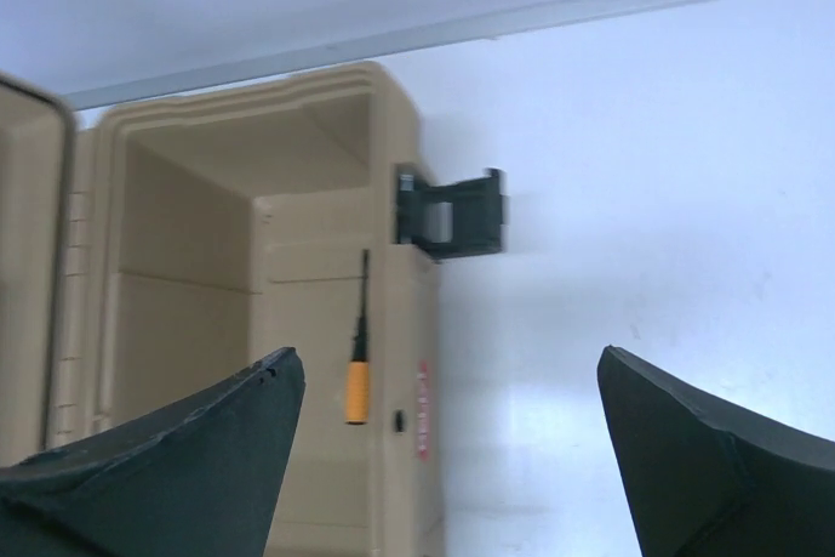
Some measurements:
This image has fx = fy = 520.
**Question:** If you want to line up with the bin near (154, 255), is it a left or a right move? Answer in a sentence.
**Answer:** To line up with the bin near (154, 255), the gripper must shift left.

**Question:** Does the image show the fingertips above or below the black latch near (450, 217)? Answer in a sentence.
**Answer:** In the image, the fingertips are below the black latch near (450, 217).

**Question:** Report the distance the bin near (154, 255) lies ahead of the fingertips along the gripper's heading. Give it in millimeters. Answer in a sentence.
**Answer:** Only counting the approach direction, the bin near (154, 255) is forward of the fingertip plane by 195 mm.

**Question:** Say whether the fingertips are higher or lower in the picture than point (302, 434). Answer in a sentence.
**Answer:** The fingertips are higher in the picture.

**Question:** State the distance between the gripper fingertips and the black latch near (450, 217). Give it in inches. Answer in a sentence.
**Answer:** Right now, the black latch near (450, 217) is 8.0 in from the gripper tips.

